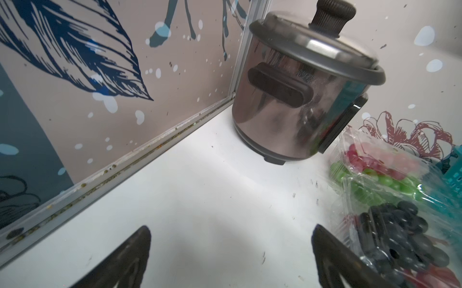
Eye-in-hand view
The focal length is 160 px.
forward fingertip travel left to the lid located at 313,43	14 cm.
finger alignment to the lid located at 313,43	Right 9 cm, up 10 cm.
